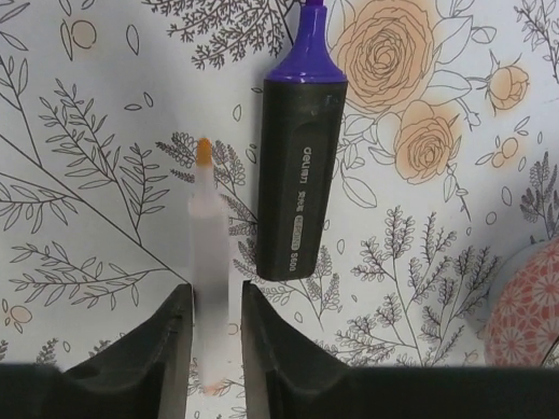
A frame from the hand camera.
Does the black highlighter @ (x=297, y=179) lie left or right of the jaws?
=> right
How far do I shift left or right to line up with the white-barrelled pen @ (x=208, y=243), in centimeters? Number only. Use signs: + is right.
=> -0.3
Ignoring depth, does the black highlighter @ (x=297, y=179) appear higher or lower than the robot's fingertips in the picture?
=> higher
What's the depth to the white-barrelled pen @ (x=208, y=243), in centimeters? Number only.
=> 14.7
